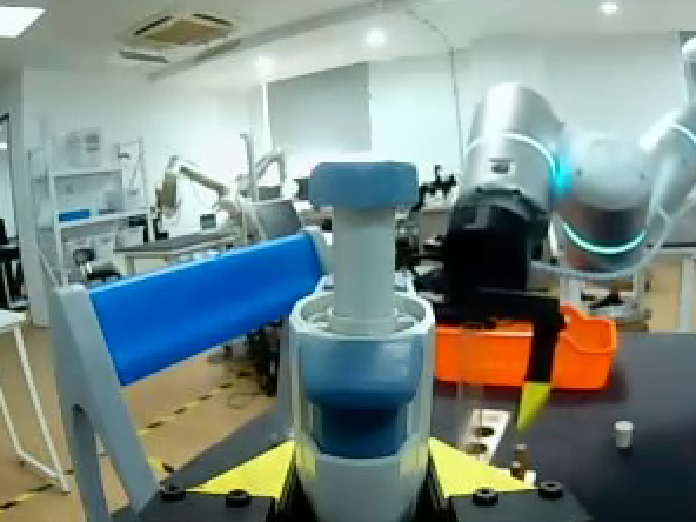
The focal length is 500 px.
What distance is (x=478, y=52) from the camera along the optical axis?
508.0 centimetres

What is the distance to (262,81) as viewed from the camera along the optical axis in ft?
19.57

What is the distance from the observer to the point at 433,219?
164.40 inches

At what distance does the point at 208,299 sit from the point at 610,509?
0.42 metres

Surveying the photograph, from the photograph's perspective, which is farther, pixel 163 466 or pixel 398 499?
pixel 163 466

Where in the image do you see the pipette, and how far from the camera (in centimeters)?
[360,450], 8.3 centimeters

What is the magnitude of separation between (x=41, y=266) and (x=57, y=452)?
2.92m

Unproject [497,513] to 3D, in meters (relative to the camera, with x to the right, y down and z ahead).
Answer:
(0.024, 0.040, 0.070)

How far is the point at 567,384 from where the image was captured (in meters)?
0.66

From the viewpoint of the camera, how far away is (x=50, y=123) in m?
4.17

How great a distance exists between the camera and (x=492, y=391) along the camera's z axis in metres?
0.69

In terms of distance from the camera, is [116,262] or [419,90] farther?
[419,90]

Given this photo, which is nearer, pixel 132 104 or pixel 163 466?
pixel 163 466

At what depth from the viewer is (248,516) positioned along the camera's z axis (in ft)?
0.23

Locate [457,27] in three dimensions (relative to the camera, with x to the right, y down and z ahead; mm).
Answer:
(1089, -2350, 4538)

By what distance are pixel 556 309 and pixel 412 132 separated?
18.057 feet

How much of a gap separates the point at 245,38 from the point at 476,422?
486.0cm

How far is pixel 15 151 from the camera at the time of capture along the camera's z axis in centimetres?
411.1
